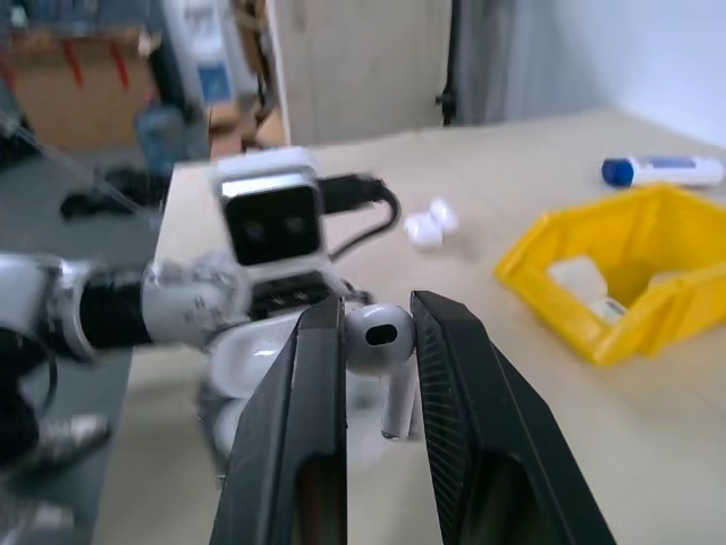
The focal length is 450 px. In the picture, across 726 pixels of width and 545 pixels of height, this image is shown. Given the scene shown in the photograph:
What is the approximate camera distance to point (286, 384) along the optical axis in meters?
0.07

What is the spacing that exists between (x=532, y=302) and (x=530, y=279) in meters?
0.02

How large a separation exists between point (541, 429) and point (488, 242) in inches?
17.89

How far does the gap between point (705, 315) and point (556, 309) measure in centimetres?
11.4

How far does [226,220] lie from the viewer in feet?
0.65

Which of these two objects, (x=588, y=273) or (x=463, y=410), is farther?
(x=588, y=273)

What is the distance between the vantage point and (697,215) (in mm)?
406

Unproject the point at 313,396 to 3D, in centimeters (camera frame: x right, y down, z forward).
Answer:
(-0.6, 1.8, 6.5)

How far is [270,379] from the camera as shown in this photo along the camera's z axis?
69 millimetres

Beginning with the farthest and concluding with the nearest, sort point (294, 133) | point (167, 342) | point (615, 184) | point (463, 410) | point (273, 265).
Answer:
point (294, 133)
point (615, 184)
point (167, 342)
point (273, 265)
point (463, 410)

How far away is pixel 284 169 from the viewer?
20.3 cm

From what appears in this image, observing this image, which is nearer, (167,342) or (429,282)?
(167,342)

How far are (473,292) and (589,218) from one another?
123mm

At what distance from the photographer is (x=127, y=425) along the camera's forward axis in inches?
12.23

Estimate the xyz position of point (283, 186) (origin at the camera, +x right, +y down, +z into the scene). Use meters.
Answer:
(-0.033, -0.038, 0.198)

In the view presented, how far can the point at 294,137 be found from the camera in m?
1.13

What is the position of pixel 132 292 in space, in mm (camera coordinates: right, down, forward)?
(-143, 11, 284)

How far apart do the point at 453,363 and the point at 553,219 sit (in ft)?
1.18

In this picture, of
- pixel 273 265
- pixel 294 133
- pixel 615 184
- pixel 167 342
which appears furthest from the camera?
pixel 294 133

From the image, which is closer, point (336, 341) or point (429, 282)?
point (336, 341)

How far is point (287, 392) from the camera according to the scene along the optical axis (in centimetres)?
6.6

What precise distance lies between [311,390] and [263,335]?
0.310ft

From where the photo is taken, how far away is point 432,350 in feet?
0.26
